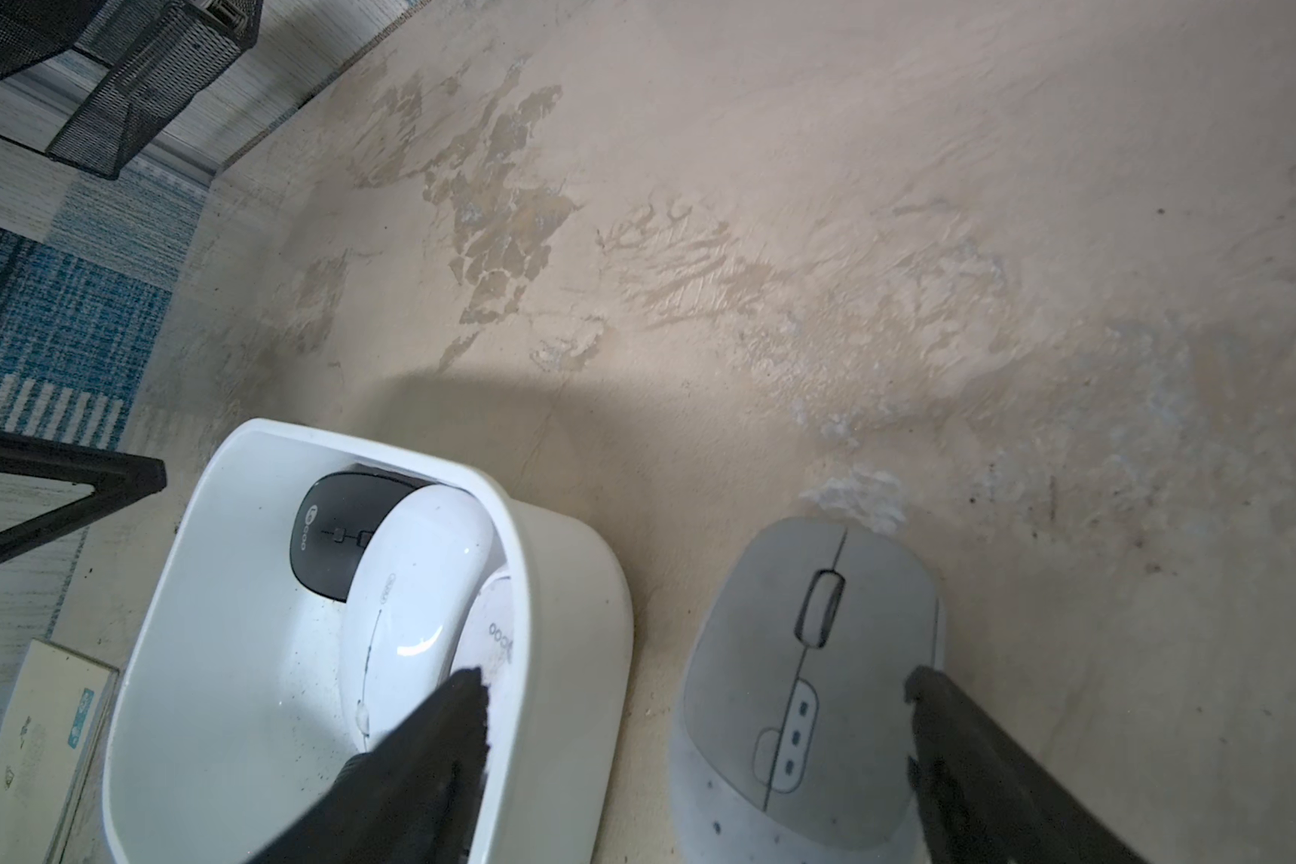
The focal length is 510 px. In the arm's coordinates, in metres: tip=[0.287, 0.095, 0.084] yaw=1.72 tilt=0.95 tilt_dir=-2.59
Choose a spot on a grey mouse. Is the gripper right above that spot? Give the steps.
Grey mouse: at (812, 671)
Where the gripper would land: (769, 688)
Gap right in the image ≈ 0.011 m
Gap up in the image ≈ 0.003 m
Image right, in the arm's axes = (cos(yaw), sin(yaw)) = (cos(1.72), sin(1.72)) = (-0.149, 0.989)
Image up, in the arm's axes = (-sin(yaw), cos(yaw)) = (-0.989, -0.149)
Move = gap right * image right + gap up * image up = 0.011 * (-0.149, 0.989) + 0.003 * (-0.989, -0.149) = (-0.005, 0.010) m
Goal = tip + move = (0.287, 0.095) + (-0.005, 0.010) = (0.282, 0.105) m
Distance to move = sqrt((-0.005)^2 + 0.010^2) = 0.011 m
Lined up (within 0.02 m)? 0.011 < 0.02, so yes
